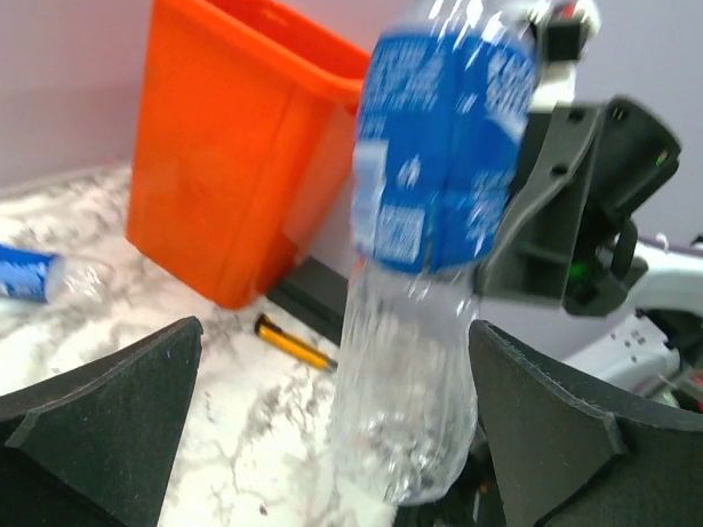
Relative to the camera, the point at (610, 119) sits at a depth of 10.8 inches.
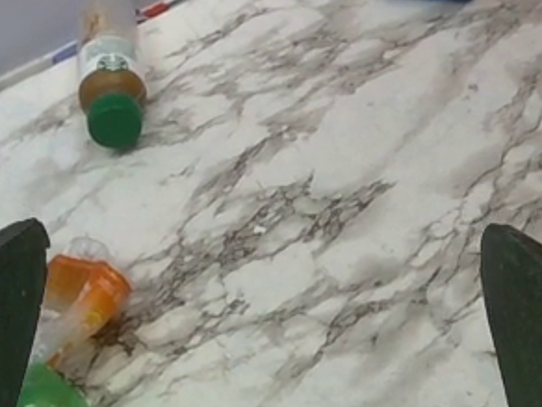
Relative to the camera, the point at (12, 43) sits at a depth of 26.8 inches.
